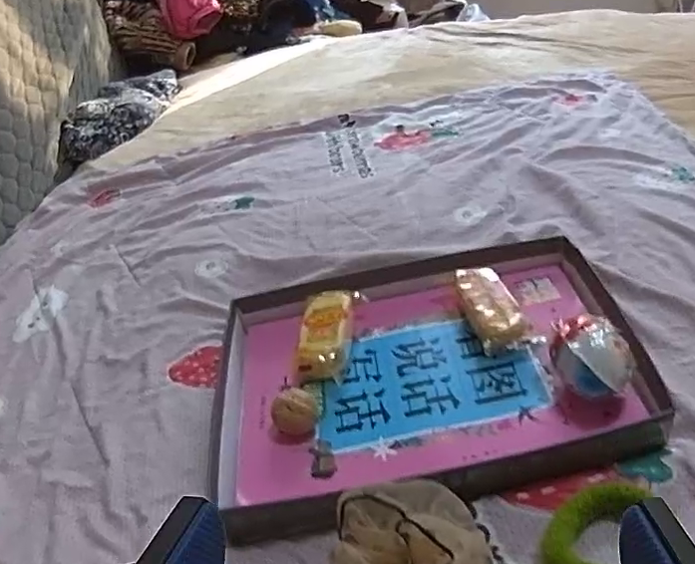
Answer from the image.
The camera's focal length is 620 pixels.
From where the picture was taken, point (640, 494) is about 31 cm away.
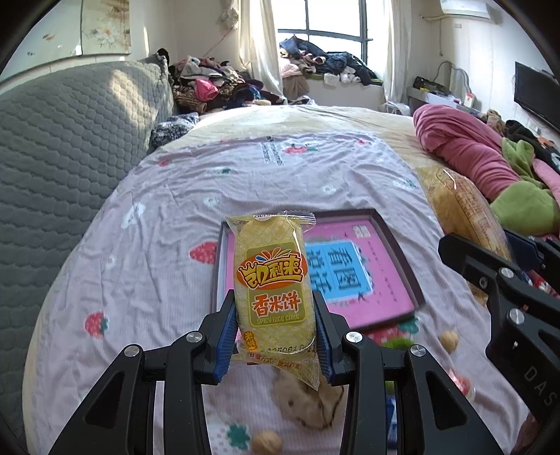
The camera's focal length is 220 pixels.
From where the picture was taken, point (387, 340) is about 25 cm away.
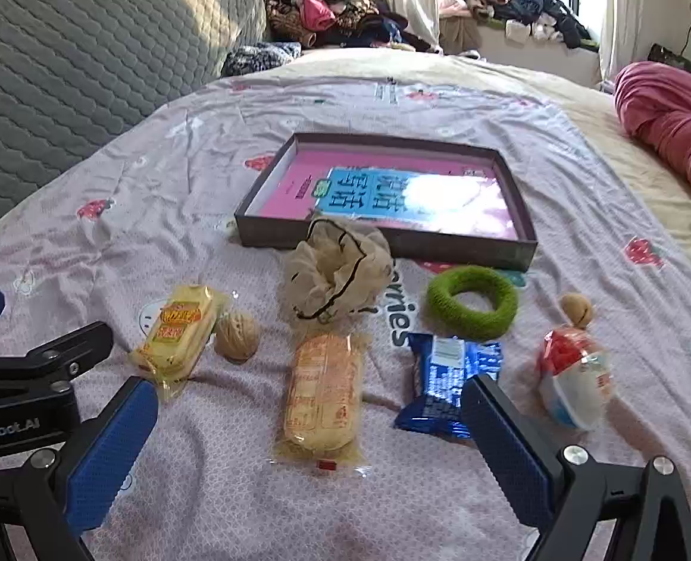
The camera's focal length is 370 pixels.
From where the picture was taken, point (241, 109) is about 68 cm away.
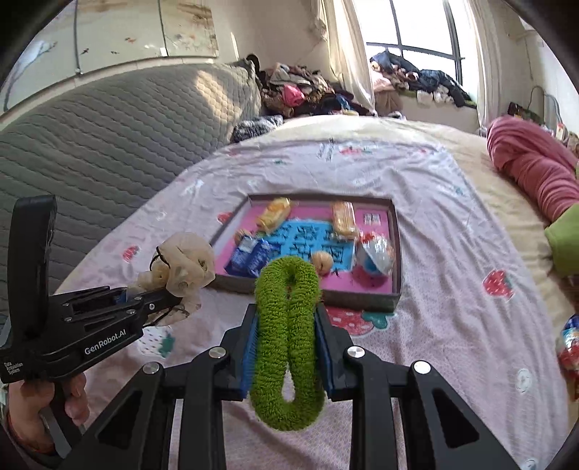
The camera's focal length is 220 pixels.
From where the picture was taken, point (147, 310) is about 14 cm away.
